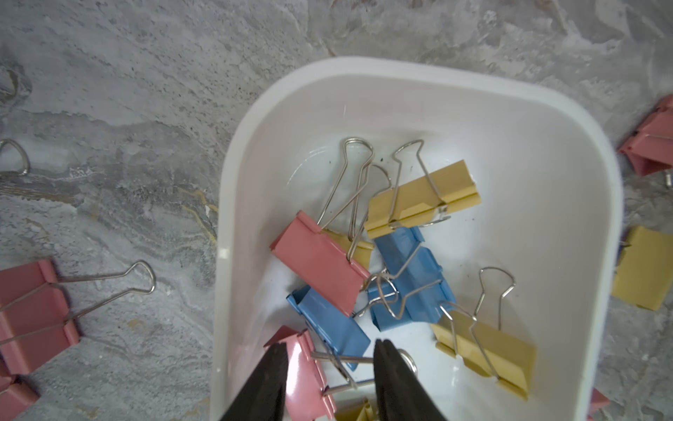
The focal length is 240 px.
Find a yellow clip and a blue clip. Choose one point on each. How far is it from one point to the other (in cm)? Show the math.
Yellow clip: pixel (442, 193), depth ≈ 11.0 cm
Blue clip: pixel (337, 328), depth ≈ 13.6 cm
Offset across the image ≈ 8.5 cm
Depth offset = 13.6 - 11.0 = 2.6 cm
Straight-line distance = √(offset across the image² + depth offset²) = √(8.5² + 2.6²) = 8.9 cm
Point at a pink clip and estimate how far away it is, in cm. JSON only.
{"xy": [307, 404], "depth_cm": 13.5}
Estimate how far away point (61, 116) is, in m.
0.13
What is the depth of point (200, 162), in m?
0.14
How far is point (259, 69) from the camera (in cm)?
13.8
